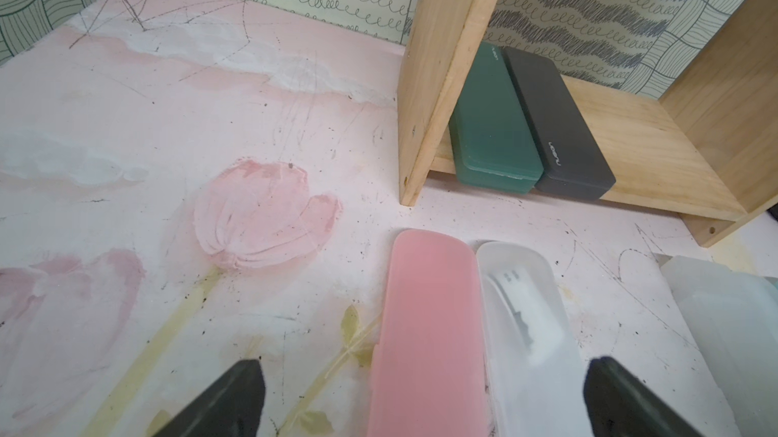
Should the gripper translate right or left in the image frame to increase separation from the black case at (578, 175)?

left

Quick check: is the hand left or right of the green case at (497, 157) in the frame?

left

